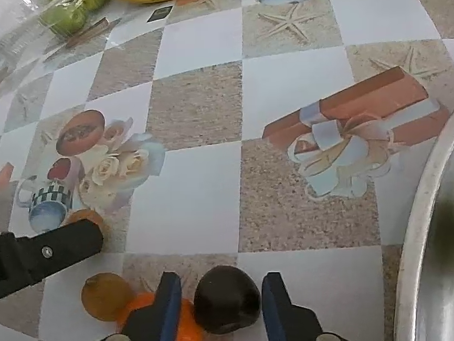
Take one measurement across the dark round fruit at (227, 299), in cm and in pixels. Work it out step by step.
True size ≈ 2.9 cm
Edges: (227, 265), (227, 333)
Size in the image = 333 − 265 = 68 px
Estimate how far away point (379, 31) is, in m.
0.17
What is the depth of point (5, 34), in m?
0.29
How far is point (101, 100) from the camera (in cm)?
23.5
